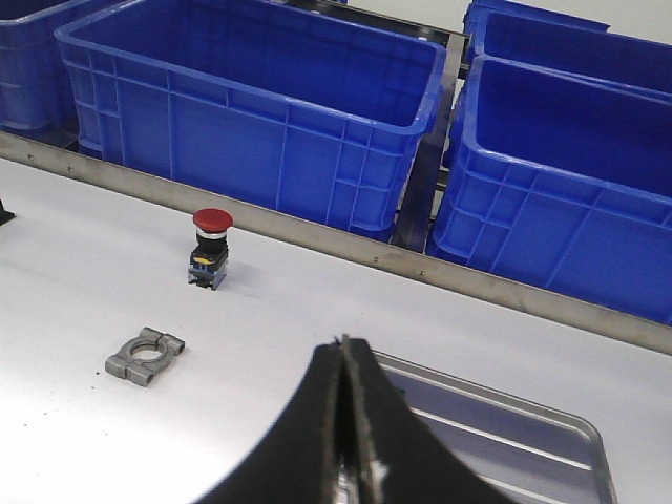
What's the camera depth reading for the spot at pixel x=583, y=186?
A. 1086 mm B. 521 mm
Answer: B
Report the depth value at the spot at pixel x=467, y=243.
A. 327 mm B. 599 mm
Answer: B
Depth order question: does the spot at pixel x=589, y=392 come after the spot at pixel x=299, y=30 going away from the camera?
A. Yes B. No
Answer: B
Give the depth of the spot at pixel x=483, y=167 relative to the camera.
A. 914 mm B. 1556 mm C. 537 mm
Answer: C
